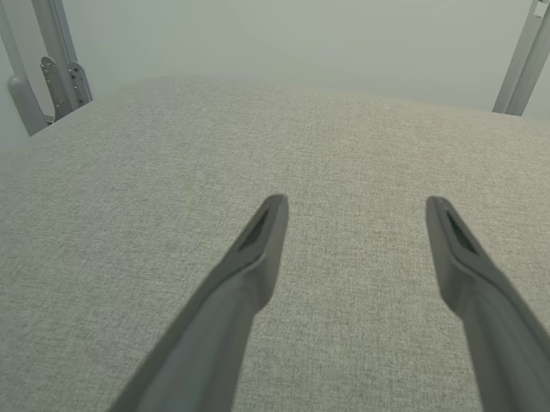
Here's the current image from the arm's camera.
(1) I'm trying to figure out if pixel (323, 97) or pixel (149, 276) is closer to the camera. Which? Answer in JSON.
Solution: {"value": "pixel (149, 276)"}
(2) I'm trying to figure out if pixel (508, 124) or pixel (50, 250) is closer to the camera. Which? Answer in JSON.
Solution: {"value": "pixel (50, 250)"}
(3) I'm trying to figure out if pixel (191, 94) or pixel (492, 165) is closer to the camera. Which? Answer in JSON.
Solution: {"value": "pixel (492, 165)"}
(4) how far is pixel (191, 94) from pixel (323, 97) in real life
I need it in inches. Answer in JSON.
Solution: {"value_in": 6.2}
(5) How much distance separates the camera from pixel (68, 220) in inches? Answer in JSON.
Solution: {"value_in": 10.1}
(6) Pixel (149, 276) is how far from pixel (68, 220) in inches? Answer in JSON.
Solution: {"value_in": 3.2}
